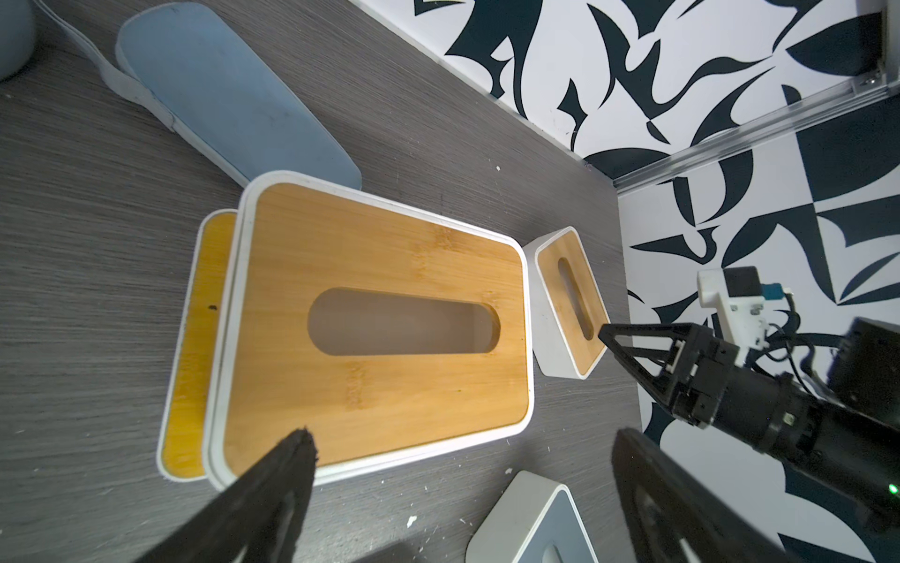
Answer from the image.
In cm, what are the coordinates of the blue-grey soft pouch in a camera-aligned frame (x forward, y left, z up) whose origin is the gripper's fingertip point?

(13.9, 16.8, 17.5)

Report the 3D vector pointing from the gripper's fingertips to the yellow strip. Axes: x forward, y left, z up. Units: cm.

(6.3, 13.3, 1.7)

